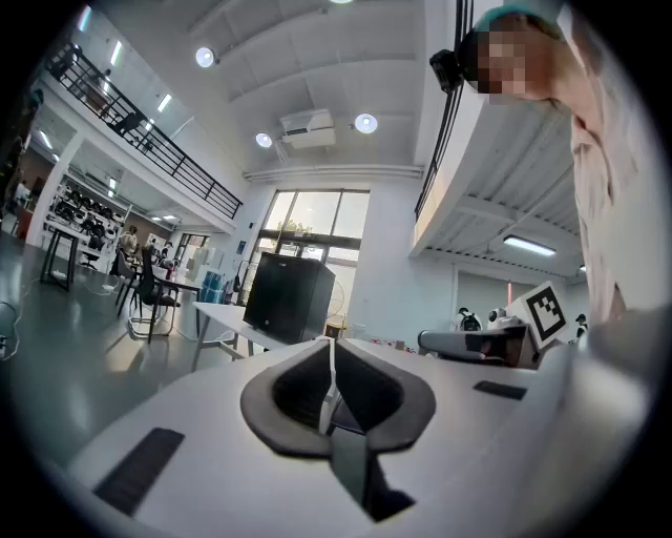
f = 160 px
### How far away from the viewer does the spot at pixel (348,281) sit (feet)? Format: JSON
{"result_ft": 14}

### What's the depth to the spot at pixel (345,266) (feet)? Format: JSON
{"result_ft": 14}

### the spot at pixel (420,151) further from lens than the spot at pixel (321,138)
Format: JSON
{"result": false}

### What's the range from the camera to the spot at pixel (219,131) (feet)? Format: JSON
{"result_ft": 12}

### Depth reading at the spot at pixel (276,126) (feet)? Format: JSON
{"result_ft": 14}

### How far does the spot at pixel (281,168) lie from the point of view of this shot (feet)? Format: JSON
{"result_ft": 16}

